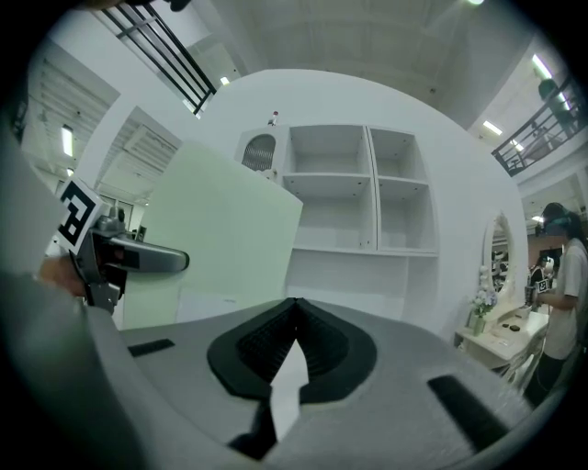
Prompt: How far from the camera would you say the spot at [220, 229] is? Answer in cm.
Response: 17.4

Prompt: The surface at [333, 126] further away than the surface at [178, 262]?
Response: yes

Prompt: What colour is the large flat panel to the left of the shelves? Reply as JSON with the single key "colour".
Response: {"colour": "pale green"}

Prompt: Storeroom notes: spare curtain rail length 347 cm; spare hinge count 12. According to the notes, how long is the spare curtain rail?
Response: 347 cm

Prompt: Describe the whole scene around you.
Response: You are in a bright, white-walled indoor space with a high ceiling and dark railings at the upper left and upper right. Ahead is a white shelving unit partly covered by a pale green panel, with another gripper-like device bearing a black and white marker on the left. On the right, a person in a light top stands near a white table with a mirror and flowers.

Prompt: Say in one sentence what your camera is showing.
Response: A wide fisheye view over a gripper shows a white wall unit with mostly empty shelves, a pale green panel in front of it, and a person standing by a dressing table on the right.

